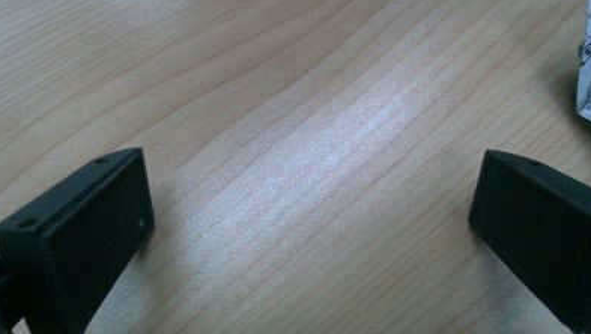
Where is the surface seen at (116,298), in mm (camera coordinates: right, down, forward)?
(-50, 37, 89)

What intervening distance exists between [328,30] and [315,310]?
10.0 cm

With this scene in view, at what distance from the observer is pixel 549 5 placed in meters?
0.135

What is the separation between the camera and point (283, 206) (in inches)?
3.95

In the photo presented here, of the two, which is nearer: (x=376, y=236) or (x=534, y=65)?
(x=376, y=236)

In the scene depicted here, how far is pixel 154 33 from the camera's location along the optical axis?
0.407 ft

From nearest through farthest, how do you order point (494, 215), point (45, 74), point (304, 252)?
1. point (494, 215)
2. point (304, 252)
3. point (45, 74)

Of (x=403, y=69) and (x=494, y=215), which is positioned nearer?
(x=494, y=215)

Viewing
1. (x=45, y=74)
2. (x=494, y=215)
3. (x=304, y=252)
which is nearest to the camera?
(x=494, y=215)

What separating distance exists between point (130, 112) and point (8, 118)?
4.1 centimetres

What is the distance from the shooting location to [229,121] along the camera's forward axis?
0.363 feet

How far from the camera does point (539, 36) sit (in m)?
0.128

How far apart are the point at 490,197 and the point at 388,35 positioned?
0.078 m

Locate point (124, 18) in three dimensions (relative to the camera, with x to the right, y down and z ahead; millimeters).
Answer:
(-68, -58, 127)

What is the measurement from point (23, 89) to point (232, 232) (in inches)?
3.64

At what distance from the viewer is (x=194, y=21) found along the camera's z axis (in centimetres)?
12.7

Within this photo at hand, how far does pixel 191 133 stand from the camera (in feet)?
0.357

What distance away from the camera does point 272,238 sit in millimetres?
97

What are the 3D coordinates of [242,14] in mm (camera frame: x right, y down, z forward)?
(-21, -61, 129)

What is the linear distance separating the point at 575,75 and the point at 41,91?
0.194 meters

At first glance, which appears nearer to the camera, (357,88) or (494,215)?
(494,215)

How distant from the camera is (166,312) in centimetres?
8.9
